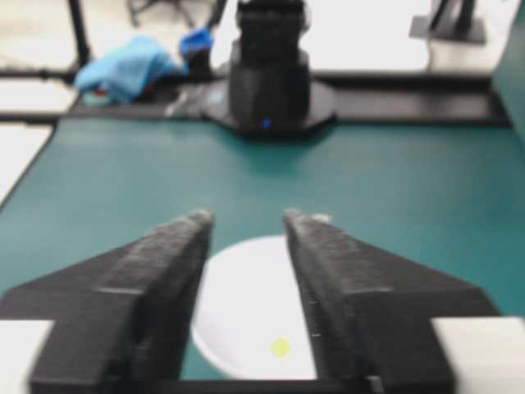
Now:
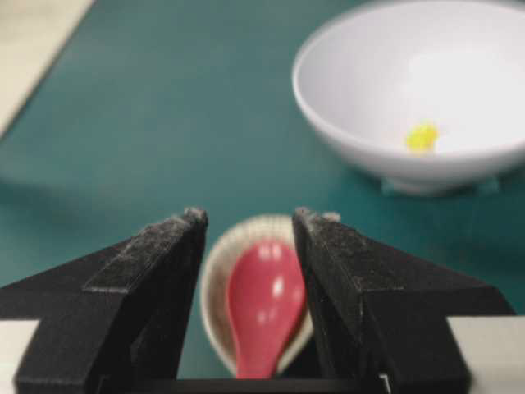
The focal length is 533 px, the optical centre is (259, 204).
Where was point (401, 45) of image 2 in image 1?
[271, 267]
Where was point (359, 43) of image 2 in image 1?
[240, 266]
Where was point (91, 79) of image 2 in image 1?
[20, 252]
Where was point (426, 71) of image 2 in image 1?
[288, 289]
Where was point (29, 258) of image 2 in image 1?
out of view
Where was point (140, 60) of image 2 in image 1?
[65, 238]
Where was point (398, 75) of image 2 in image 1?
[268, 289]
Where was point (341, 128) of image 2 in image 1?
[221, 337]
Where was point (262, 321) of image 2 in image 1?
out of view
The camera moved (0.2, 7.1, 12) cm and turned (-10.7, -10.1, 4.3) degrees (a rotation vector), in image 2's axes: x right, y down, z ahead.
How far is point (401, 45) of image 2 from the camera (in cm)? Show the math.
Same point in image 1: (271, 267)
Lens distortion: small
Without the rotation = (271, 267) rotated by (10.7, 10.1, -4.3) degrees = (367, 163)
Parallax in y = 163 - 45 = 118 px
Pixels from centre = 163 - 204 = -41 px
Depth = (focal length * move down - pixels from centre * move ahead) / parallax = (533 * 7.1 - (-41) * 12) / 118 = (3784.3 - (-492)) / 118 = 4276.3 / 118 = 36.2 cm
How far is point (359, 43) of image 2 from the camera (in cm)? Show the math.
Same point in image 1: (240, 266)
Lens distortion: small
Without the rotation = (240, 266) rotated by (10.7, 10.1, -4.3) degrees = (336, 164)
Parallax in y = 164 - 43 = 121 px
Pixels from centre = 164 - 204 = -40 px
Depth = (focal length * move down - pixels from centre * move ahead) / parallax = (533 * 7.1 - (-40) * 12) / 121 = (3784.3 - (-480)) / 121 = 4264.3 / 121 = 35.2 cm
